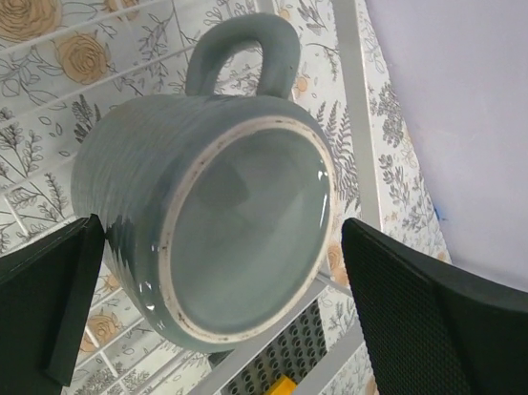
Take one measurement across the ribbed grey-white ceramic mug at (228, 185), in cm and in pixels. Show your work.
Real span ~ 9.0 cm
Edge pixels: (113, 272), (315, 121)
Apparent span = sqrt((315 - 113)**2 + (272 - 121)**2) = 252 px
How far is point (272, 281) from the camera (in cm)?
16.7
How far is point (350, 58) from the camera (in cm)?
21.5
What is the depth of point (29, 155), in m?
0.223
